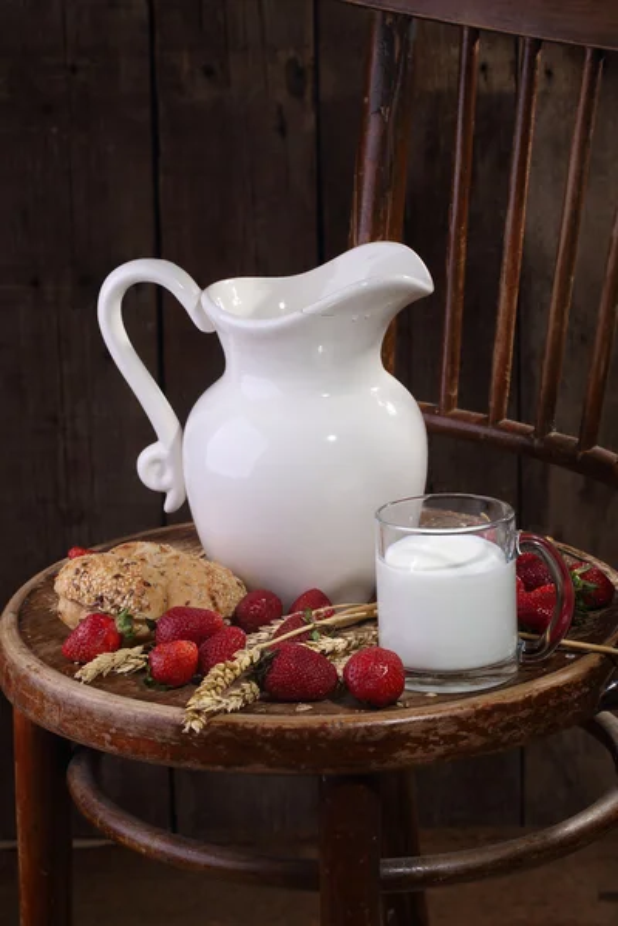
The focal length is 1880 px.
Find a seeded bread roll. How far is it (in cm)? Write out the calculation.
Pixel: (144, 584)
Edge pixels: (54, 585), (241, 582)
Size in pixels = √((241 - 54)² + (585 - 582)²) = 187 px
Actual size ≈ 11.6 cm
Depth = focal length · actual size / size in pixels = 1880 · 11.6 / 187 = 116.6 cm
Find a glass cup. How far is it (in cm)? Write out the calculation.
Pixel: (459, 591)
Edge pixels: (419, 496), (499, 684)
Size in pixels = √((499 - 419)² + (684 - 496)²) = 204 px
Actual size ≈ 11.8 cm
Depth = focal length · actual size / size in pixels = 1880 · 11.8 / 204 = 108.7 cm
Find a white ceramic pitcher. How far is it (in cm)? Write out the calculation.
Pixel: (288, 417)
Edge pixels: (278, 278), (297, 593)
Size in pixels = √((297 - 278)² + (593 - 278)²) = 316 px
Actual size ≈ 20.1 cm
Depth = focal length · actual size / size in pixels = 1880 · 20.1 / 316 = 119.6 cm
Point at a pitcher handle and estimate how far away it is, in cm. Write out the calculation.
Pixel: (136, 372)
Edge pixels: (142, 258), (167, 511)
Size in pixels = √((167 - 142)² + (511 - 258)²) = 254 px
Actual size ≈ 17.4 cm
Depth = focal length · actual size / size in pixels = 1880 · 17.4 / 254 = 128.8 cm
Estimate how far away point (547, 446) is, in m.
1.419
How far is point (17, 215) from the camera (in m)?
1.693
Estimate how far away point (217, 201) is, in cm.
170.5
